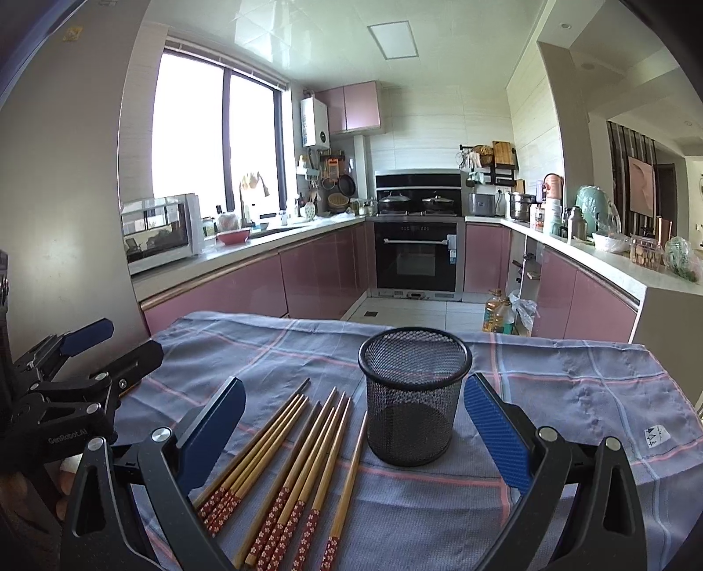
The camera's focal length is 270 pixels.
**Question:** Could you estimate how far pixel (481, 119) is from the camera?
**Answer:** 2129 millimetres

**Question:** What's the front-to-back distance from pixel (356, 439) to pixel (184, 121), relative to the camera?
**Answer:** 925 millimetres

**Question:** I want to know how far pixel (518, 264) is from the camera.
**Answer:** 1670 millimetres

**Question:** Please compare pixel (497, 352) and pixel (267, 249) and say which is nearer to the camera.
**Answer:** Pixel (497, 352)

**Question:** Does pixel (275, 179) sit beyond the 1100 millimetres mark from the camera? (yes/no)
**Answer:** Yes

**Question:** I'd like to know the distance between pixel (518, 264) and pixel (184, 121).
**Answer:** 2474 millimetres

